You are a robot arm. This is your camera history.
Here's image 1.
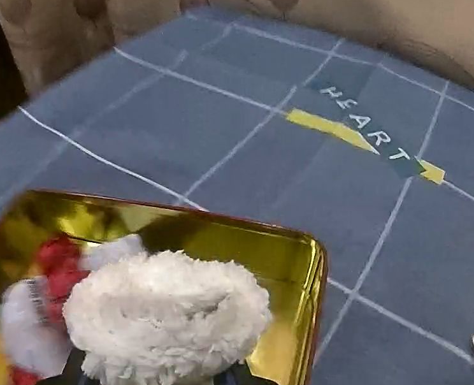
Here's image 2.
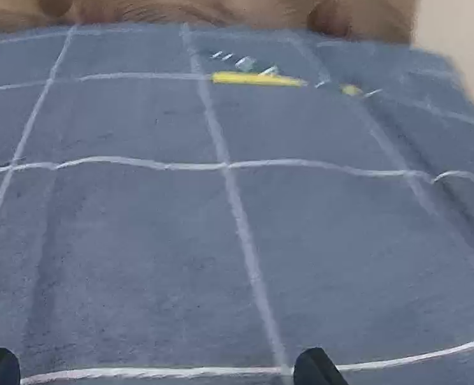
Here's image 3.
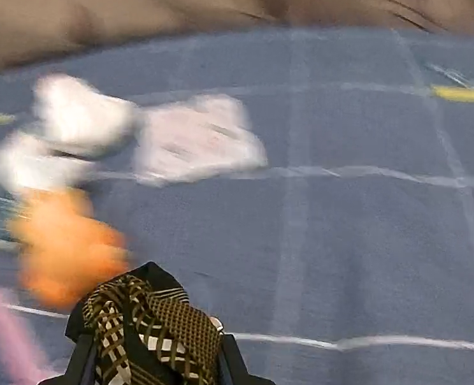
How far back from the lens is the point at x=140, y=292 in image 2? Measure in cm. Roughly 14.6 cm.
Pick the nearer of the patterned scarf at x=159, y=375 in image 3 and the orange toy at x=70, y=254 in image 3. The patterned scarf.
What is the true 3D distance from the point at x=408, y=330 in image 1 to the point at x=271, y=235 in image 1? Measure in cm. Roughly 9.7 cm.
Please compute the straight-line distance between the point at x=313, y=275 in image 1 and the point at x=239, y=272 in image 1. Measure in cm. Roughly 7.1 cm.
